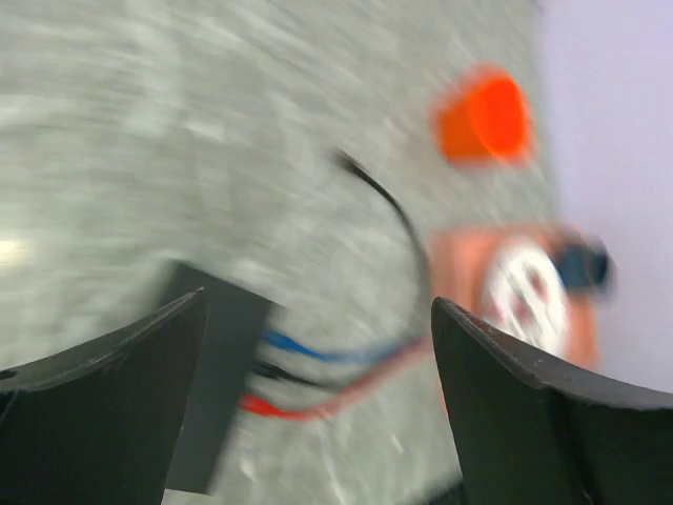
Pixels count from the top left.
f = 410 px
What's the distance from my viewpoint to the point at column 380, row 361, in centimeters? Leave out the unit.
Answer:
46.2
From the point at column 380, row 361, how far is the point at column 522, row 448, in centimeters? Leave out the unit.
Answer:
39.4
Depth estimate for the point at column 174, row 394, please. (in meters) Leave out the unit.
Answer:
0.120
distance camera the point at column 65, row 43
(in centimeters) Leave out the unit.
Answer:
30.6
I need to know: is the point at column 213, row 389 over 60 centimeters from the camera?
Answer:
nope
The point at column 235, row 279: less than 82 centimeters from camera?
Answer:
yep
